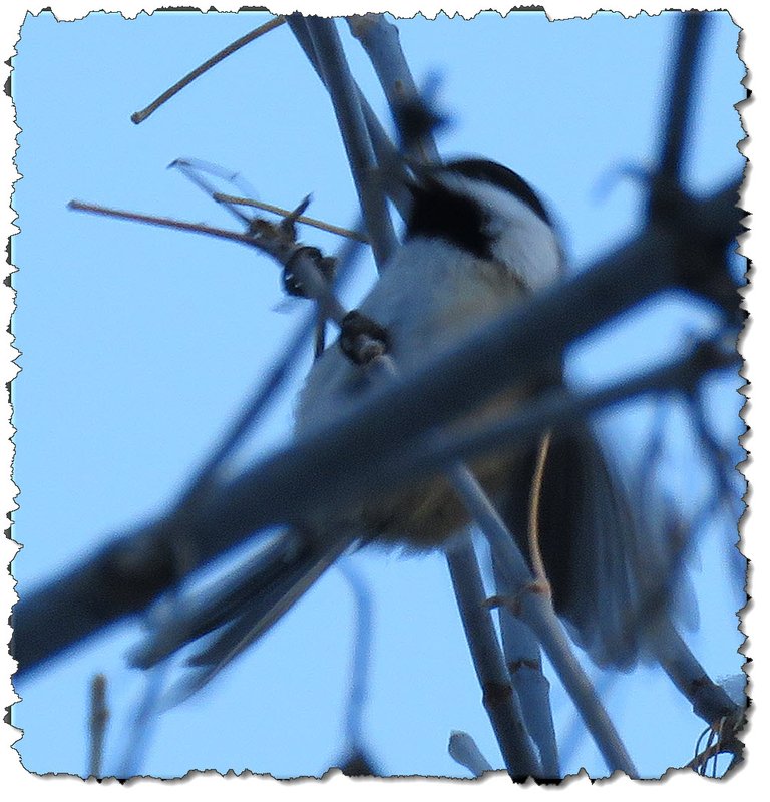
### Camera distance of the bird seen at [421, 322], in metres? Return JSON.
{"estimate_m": 0.381}

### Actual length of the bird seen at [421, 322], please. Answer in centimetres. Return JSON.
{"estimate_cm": 11.8}

